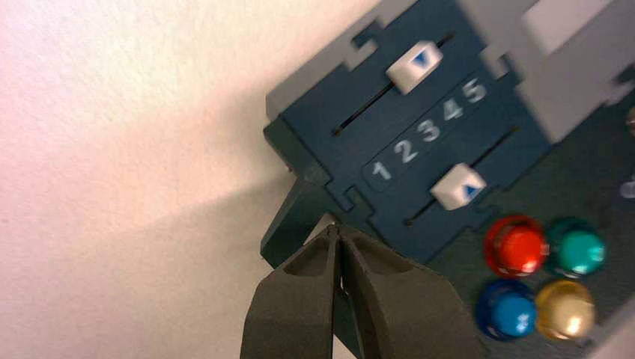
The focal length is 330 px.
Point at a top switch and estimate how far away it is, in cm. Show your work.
Location: (415, 65)
Edge pixels: (405, 54), (426, 76)
Apparent span = √((426 - 405)² + (76 - 54)²) = 30 px
Physical span ≈ 1.3 cm
Depth = focal length × physical span / apparent span = 330 × 1.3 / 30 = 14.3 cm
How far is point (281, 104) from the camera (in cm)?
14.2
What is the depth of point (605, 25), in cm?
16.3
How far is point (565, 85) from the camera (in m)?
0.162
